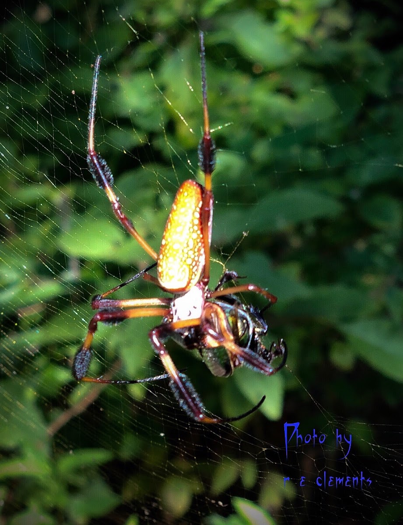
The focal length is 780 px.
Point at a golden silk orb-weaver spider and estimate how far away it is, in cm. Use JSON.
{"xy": [185, 283], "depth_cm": 17.4}
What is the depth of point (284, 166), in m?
0.26
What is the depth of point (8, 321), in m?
0.23
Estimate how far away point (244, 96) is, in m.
0.26
